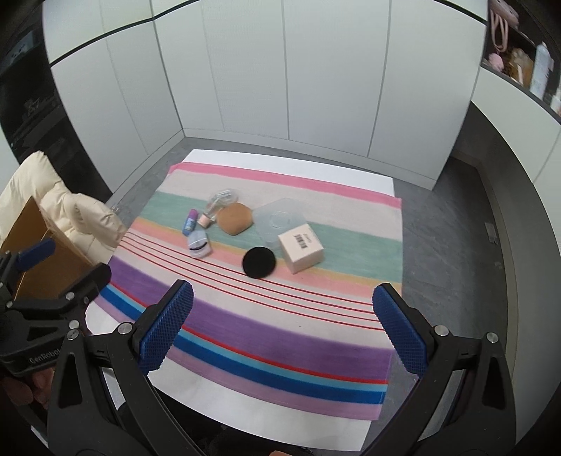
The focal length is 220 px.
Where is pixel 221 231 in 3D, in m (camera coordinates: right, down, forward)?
(-0.108, 0.020, 0.382)

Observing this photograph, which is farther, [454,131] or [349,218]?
[454,131]

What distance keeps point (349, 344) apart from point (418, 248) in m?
0.784

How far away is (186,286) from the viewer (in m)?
0.100

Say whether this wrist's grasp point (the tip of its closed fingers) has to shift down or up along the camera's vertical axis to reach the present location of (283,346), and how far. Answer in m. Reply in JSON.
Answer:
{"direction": "down", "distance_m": 0.135}

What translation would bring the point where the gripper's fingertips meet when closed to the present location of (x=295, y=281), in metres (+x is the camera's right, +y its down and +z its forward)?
(0.021, 0.055, 0.190)

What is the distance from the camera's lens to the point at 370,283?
0.307 meters

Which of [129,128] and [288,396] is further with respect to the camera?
[129,128]

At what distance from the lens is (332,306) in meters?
0.291

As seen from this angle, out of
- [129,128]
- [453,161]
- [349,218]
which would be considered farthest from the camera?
[453,161]

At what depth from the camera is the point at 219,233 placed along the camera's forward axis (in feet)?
1.249

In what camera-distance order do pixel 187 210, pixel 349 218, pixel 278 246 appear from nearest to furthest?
1. pixel 278 246
2. pixel 349 218
3. pixel 187 210

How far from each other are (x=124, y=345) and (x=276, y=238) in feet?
0.964

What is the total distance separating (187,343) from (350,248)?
303 millimetres

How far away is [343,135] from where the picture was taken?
105.4 cm

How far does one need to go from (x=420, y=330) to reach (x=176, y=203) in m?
0.473

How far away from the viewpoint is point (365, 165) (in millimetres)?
1133

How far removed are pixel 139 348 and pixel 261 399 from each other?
0.248m

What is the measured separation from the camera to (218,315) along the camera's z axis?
29.0cm

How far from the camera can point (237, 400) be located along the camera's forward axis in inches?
8.29

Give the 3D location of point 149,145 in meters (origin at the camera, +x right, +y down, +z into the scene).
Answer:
(-0.914, -0.520, 1.230)

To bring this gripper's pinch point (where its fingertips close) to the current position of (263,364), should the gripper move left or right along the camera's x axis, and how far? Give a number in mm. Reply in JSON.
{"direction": "left", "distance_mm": 25}

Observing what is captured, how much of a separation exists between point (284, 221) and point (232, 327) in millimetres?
189

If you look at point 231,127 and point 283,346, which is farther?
point 231,127

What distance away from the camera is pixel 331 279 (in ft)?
1.041

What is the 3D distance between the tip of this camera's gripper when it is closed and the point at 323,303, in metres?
0.195

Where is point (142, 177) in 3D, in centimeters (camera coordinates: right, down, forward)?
(-95.7, -29.9, 125.4)
